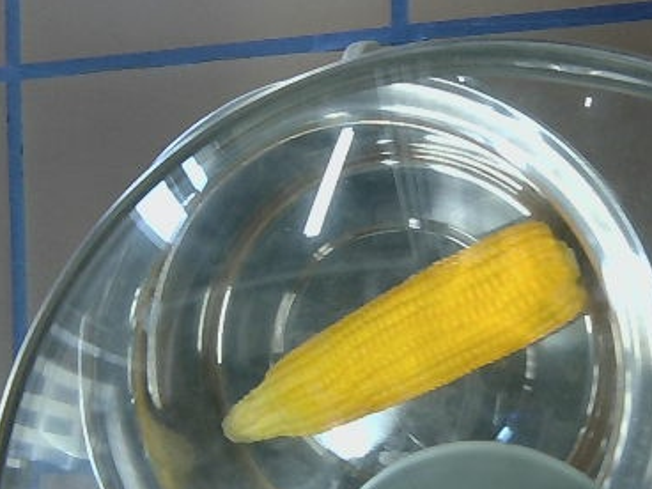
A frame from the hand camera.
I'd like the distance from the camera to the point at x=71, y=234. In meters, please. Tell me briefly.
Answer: From the lens, the point at x=71, y=234 is about 0.514 meters away.
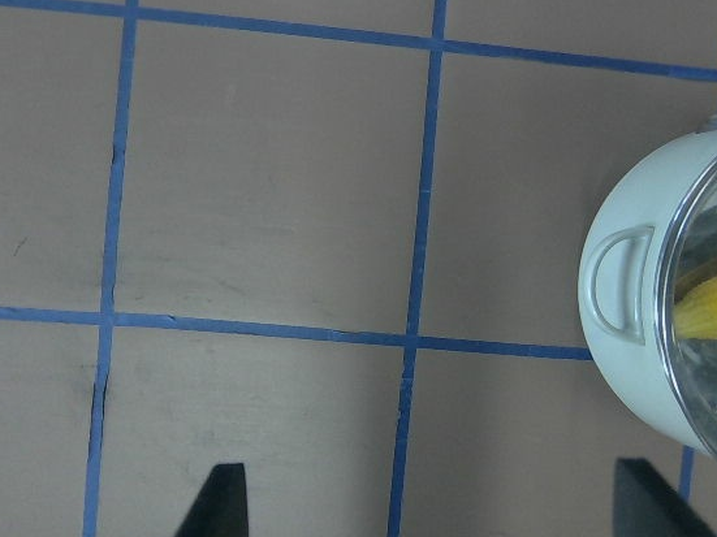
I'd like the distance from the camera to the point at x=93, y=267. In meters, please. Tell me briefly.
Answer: From the lens, the point at x=93, y=267 is about 0.475 meters away.
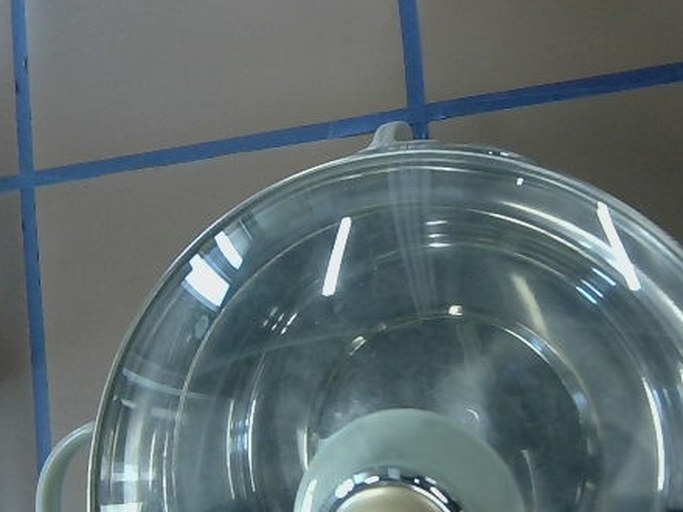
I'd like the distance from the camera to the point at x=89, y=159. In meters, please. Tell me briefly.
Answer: From the lens, the point at x=89, y=159 is about 0.442 meters away.
